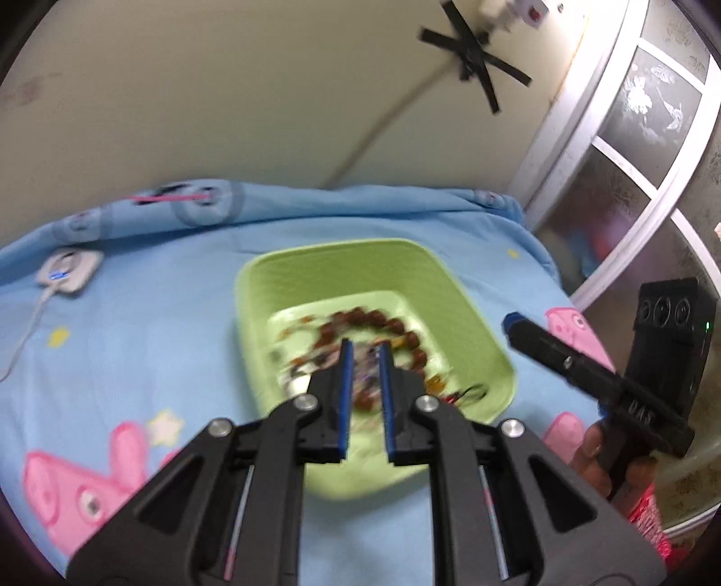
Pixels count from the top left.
The straight-line distance between the surface at (228,343) and the surface at (274,207) is 147 millimetres.
The estimated depth of the surface at (390,334) from the camera is 228 millimetres.
Along the camera's viewing axis, the surface at (228,343) is 196 millimetres out.
The surface at (274,207) appears at a camera distance of 269 millimetres.
The distance from the camera to the surface at (429,405) is 74 millimetres.
In camera coordinates, the surface at (559,368) has a depth of 118 millimetres.
